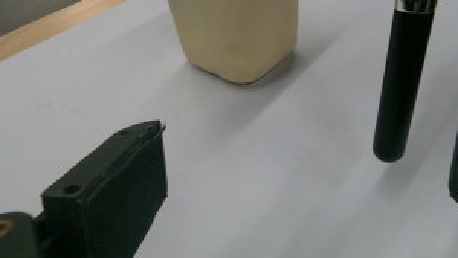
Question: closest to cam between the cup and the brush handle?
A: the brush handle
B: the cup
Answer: A

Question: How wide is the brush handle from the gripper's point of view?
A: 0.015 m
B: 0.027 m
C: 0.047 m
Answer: A

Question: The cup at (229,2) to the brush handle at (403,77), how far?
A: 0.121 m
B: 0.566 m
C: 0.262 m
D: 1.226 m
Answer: A

